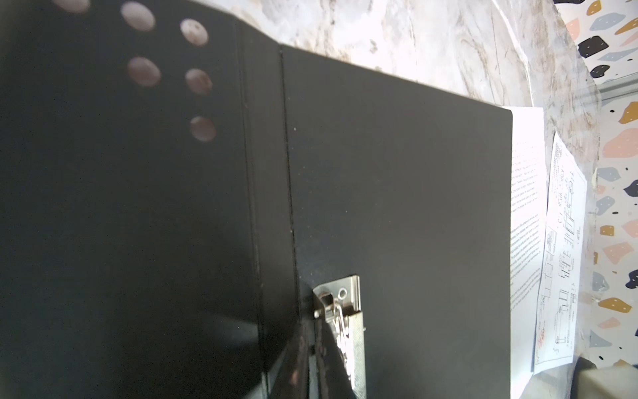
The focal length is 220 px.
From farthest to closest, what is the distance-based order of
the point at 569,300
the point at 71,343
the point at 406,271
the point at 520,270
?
the point at 569,300 > the point at 520,270 > the point at 406,271 > the point at 71,343

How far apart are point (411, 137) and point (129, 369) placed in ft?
0.537

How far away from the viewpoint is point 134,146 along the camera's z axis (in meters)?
0.068

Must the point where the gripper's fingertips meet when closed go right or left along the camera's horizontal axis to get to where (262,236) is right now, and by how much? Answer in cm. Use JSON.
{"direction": "left", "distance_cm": 2.0}

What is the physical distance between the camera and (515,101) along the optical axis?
234 mm

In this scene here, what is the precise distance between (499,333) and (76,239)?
0.300 metres

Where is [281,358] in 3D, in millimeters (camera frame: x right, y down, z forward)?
(-14, 59, 94)

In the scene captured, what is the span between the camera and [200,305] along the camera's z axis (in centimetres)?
7.8

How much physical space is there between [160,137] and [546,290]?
435 millimetres

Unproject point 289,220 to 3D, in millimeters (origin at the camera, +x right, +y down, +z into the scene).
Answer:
(-11, 5, 97)

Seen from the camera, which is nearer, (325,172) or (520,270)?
(325,172)

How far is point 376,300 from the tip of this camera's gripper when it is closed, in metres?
0.045

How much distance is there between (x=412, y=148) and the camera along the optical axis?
0.461 feet

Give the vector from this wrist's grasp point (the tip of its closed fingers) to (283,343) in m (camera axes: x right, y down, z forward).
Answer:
(-0.013, 0.002, 0.001)

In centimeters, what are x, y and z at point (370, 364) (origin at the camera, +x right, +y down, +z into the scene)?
(3.0, 7.8, 12.0)

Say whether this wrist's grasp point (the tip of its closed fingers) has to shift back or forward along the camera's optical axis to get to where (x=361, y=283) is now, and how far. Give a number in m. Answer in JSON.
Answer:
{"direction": "forward", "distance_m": 0.023}

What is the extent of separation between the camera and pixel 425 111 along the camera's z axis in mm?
148

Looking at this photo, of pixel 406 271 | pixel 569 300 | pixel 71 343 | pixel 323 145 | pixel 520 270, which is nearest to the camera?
pixel 71 343

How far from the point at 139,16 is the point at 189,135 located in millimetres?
35

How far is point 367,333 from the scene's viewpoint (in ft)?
0.390

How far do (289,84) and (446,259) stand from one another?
0.150 m

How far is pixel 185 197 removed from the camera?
75 millimetres

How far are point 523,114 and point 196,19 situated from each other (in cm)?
31.8

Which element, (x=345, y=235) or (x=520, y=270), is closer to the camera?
(x=345, y=235)

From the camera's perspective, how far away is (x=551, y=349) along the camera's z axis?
1.011 feet

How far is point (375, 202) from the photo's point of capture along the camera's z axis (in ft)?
0.406
